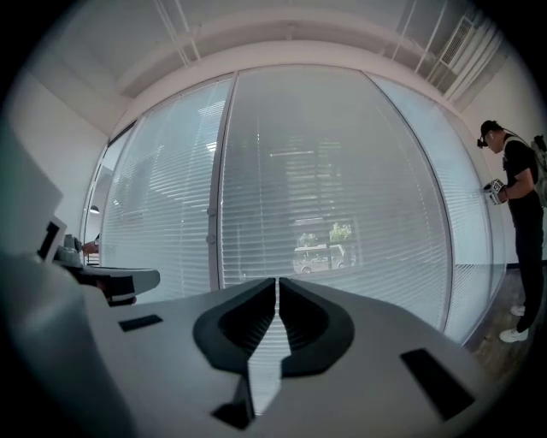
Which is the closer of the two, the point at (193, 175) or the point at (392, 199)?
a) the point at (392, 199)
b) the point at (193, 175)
a)
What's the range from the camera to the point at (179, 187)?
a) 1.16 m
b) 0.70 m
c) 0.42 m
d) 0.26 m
d)
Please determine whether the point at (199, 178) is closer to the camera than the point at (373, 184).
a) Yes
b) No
b)
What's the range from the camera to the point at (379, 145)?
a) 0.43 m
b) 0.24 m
b)
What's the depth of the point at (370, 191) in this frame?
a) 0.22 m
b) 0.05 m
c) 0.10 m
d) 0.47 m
a)
